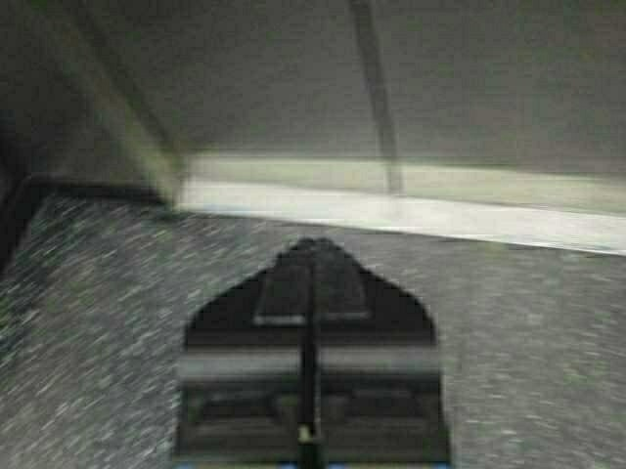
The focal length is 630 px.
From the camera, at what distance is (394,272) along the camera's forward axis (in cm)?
85.3
